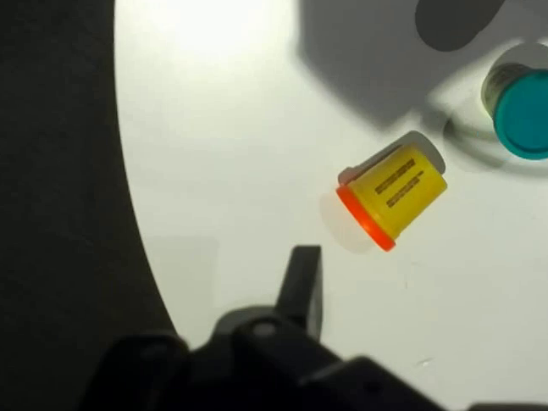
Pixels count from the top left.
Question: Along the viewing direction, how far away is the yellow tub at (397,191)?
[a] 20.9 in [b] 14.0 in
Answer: [b]

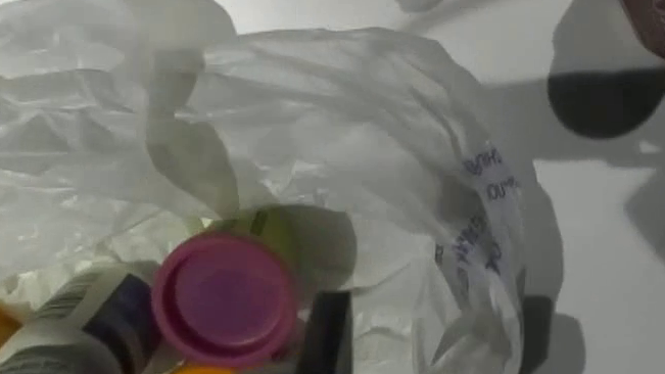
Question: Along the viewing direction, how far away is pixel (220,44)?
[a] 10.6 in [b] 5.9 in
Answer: [a]

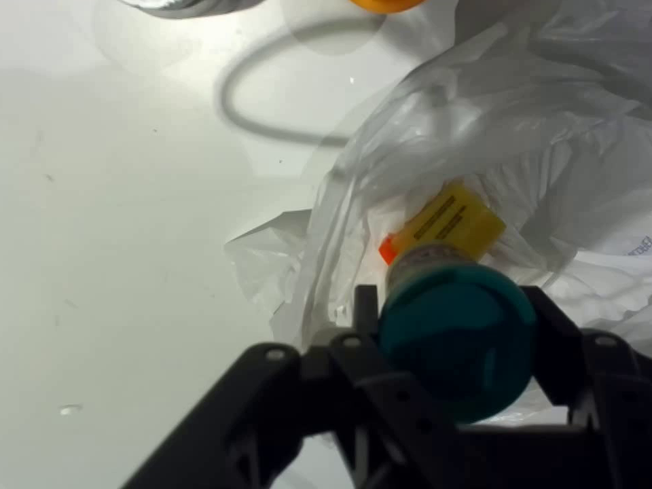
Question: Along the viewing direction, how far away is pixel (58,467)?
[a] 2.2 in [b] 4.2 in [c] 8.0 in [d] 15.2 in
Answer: [d]

